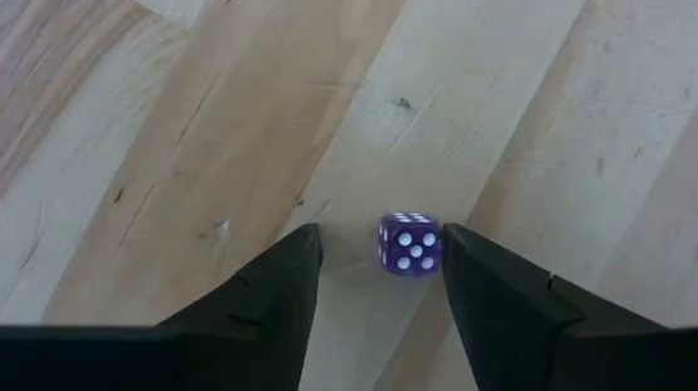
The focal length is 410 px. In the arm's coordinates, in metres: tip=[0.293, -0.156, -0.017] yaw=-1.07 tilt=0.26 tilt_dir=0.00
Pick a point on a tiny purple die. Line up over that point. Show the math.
Tiny purple die: pixel (411, 249)
Going straight down, the gripper lands at: (383, 238)
Gap right in the picture ≈ 0.004 m
Gap up in the picture ≈ 0.001 m
Picture right, in the arm's axes = (cos(yaw), sin(yaw)) = (cos(-1.07), sin(-1.07)) = (0.480, -0.877)
Picture up, in the arm's axes = (-sin(yaw), cos(yaw)) = (0.877, 0.480)
Move = gap right · picture right + gap up · picture up = 0.004 · (0.480, -0.877) + 0.001 · (0.877, 0.480) = (0.003, -0.003) m
Target = tip + move = (0.293, -0.156) + (0.003, -0.003) = (0.296, -0.159) m
Distance to move = √(0.003² + (-0.003)²) = 0.004 m
Lined up before the move (within 0.02 m)? 0.004 < 0.02, so yes
